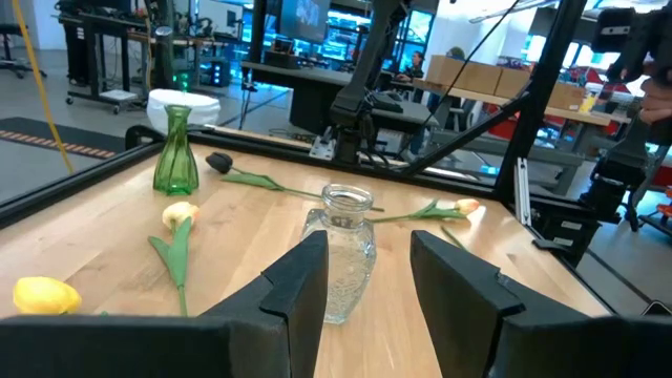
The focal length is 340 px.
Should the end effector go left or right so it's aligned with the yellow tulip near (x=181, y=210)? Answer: left
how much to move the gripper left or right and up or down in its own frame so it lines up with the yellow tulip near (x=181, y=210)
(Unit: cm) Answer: 20.4 centimeters left, 10.6 centimeters down
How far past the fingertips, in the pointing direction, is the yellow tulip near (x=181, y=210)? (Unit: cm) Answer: 28.4 centimeters
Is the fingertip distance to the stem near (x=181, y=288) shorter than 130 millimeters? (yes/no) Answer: no
